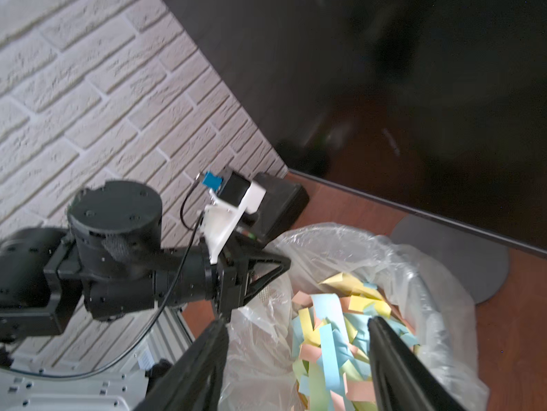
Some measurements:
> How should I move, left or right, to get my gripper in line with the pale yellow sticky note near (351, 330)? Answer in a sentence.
From the hand's current position, the pale yellow sticky note near (351, 330) is to the right.
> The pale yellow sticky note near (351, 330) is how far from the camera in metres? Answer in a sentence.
The pale yellow sticky note near (351, 330) is at a depth of 0.321 m.
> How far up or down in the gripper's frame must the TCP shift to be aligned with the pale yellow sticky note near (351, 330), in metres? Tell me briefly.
Move 0.206 m down.
